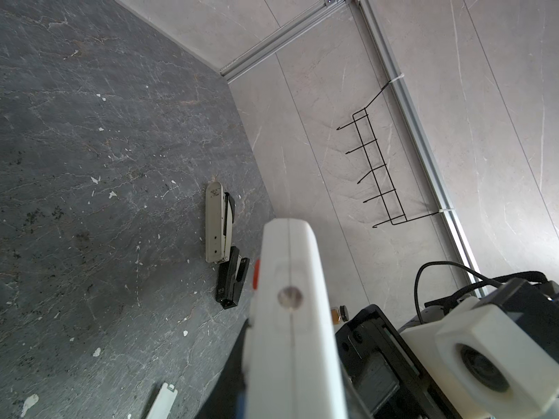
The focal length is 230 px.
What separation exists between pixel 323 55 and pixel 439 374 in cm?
79.4

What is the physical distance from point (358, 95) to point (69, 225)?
72.8 centimetres

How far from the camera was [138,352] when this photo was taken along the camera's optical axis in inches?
11.06

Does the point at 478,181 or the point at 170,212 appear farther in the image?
the point at 478,181

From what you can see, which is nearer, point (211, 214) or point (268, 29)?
point (211, 214)

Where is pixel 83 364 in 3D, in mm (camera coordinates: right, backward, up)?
(-188, -235, -139)

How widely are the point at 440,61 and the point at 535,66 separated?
210mm

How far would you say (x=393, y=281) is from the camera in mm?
737

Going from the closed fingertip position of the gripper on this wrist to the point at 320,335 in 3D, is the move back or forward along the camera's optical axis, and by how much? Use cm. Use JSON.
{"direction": "back", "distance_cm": 4.7}

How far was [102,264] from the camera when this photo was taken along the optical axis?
0.274 metres

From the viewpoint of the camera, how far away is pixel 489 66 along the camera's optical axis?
1.918 feet

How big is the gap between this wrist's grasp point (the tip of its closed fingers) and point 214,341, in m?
0.341

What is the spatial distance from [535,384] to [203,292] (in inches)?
15.10

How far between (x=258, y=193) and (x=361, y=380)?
595 mm

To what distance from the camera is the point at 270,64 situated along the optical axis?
77.5 centimetres

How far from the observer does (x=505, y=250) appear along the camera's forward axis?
627 millimetres

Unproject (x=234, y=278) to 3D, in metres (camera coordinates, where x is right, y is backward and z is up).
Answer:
(-0.083, -0.437, -0.117)

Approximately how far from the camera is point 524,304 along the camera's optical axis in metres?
0.100

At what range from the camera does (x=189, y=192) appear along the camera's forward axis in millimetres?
440

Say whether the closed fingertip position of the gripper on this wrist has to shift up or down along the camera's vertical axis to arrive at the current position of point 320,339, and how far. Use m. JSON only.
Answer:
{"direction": "up", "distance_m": 0.022}

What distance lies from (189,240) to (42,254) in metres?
0.191

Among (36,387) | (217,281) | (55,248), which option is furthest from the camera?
(217,281)

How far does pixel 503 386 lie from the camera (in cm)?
9.8

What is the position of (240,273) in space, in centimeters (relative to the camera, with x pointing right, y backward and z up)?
(-7.4, -45.9, -11.4)

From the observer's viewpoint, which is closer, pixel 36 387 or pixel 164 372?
pixel 36 387

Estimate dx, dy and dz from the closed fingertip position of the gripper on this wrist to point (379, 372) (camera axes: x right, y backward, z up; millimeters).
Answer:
(60, -50, -46)

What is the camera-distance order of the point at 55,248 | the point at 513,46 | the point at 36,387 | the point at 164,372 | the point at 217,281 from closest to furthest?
the point at 36,387 < the point at 55,248 < the point at 164,372 < the point at 217,281 < the point at 513,46
